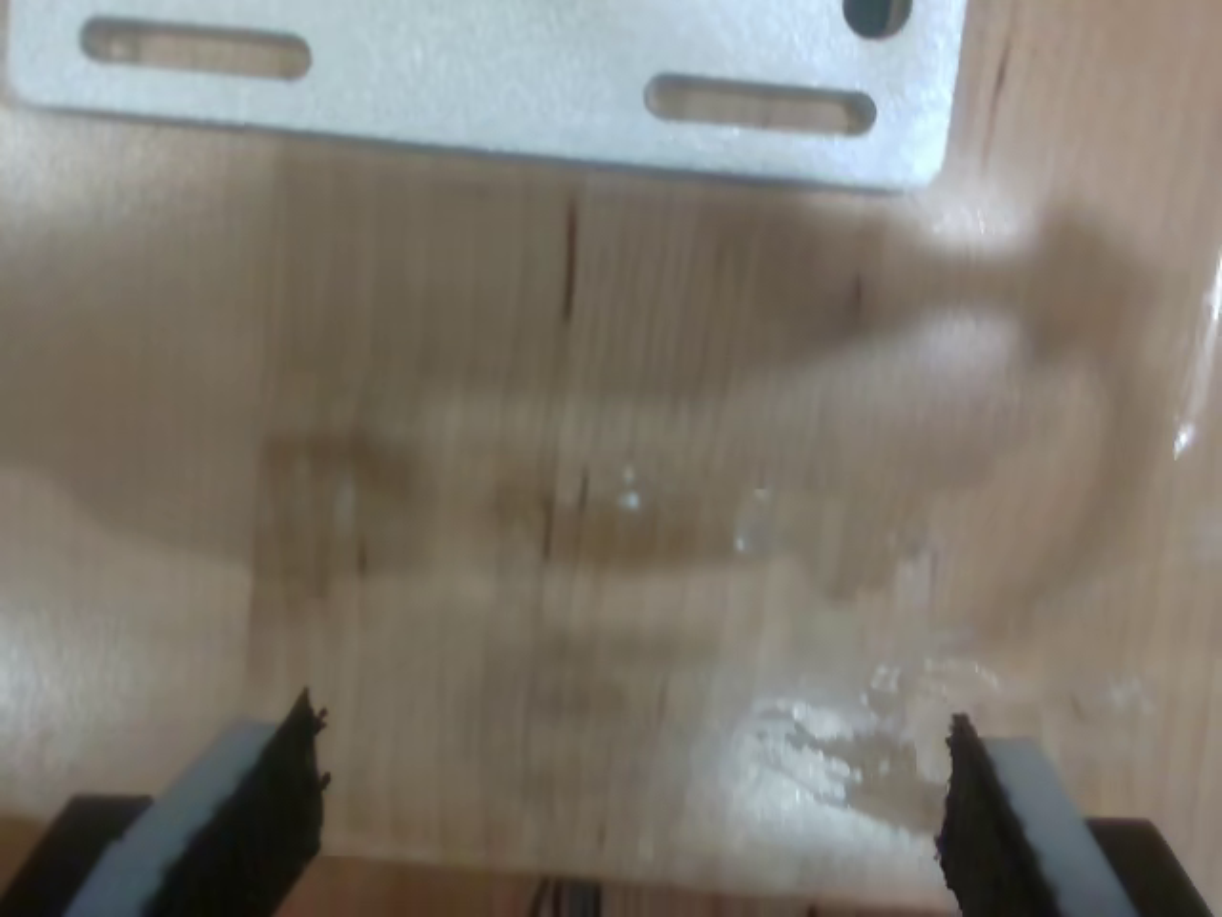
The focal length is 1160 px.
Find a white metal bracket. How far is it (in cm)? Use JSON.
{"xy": [476, 86], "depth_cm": 15.8}
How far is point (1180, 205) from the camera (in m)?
0.17
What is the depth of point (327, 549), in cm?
17.3
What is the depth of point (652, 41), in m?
0.16
